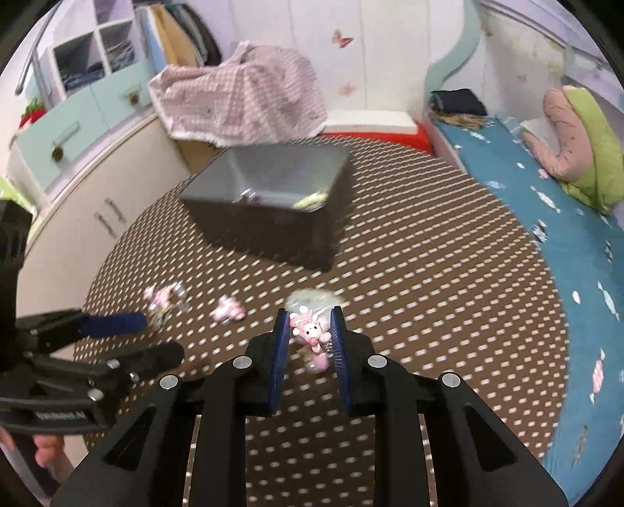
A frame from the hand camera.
Can you tell how far point (363, 426) is from the camera (cm)?
Answer: About 12.7 cm.
I want to know how far point (499, 346) is from the camera. In cm, please.
Answer: The depth is 13.7 cm.
Compared to point (300, 450), how much farther from the lens is point (290, 366) (cm)?
Answer: Roughly 3.9 cm farther from the camera.
Depth reading at point (194, 203) (cm)?
Answer: I'd say 19.7 cm.
